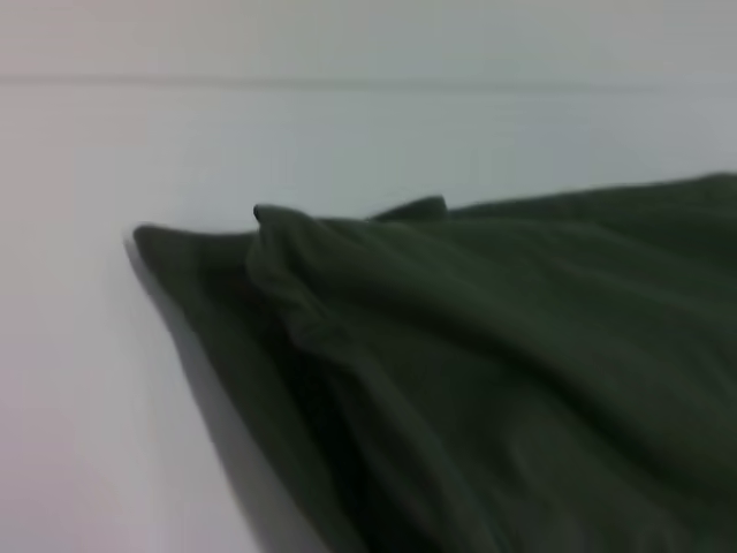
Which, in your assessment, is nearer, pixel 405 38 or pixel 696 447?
pixel 696 447

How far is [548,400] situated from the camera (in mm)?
289

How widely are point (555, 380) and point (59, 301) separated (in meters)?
0.196

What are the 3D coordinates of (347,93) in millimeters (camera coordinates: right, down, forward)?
(-8, -105, 395)

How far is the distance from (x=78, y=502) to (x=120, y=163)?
151mm

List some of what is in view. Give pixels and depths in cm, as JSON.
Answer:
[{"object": "table", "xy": [92, 345], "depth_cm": 24.6}, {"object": "shirt", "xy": [485, 370], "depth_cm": 28.6}]

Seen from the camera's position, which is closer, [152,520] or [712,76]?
[152,520]

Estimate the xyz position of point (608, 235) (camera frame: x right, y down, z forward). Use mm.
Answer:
(134, -25, 381)

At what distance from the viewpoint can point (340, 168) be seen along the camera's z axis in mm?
350

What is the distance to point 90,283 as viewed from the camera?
0.855ft

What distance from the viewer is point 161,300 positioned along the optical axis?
0.266m

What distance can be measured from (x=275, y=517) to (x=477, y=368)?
0.337ft

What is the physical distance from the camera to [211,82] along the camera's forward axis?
0.362 metres

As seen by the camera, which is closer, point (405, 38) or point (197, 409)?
point (197, 409)

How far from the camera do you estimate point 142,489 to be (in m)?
0.220

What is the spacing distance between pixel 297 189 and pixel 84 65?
11.9 cm

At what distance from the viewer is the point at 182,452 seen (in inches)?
9.11

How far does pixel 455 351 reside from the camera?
28.5cm
